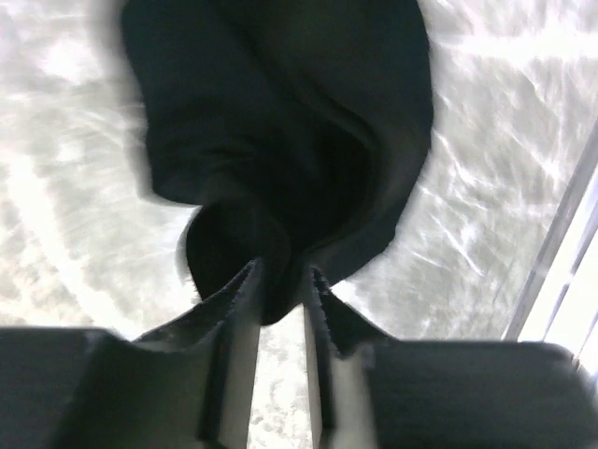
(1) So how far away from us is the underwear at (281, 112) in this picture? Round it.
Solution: 19 cm.
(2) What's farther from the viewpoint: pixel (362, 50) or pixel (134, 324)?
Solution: Pixel (134, 324).
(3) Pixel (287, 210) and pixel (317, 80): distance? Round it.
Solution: 7 cm.
